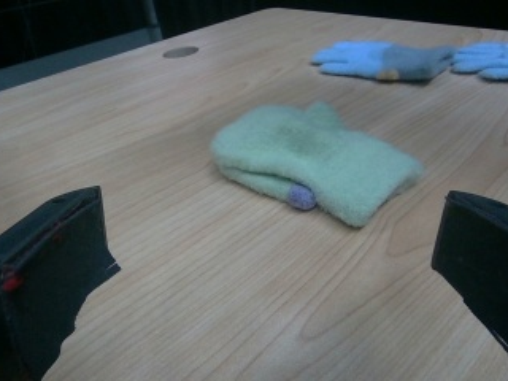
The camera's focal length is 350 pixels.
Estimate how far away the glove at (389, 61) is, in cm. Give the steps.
Physical span ≈ 12.5 cm
Edges: (311, 61), (450, 61)
Span in the image = 450 - 311 = 139 px
Distance = focal length × physical span / span in the image = 350 × 12.5 / 139 = 31.5 cm
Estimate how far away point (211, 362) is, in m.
0.128
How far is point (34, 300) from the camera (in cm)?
6.3
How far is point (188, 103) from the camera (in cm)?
32.1
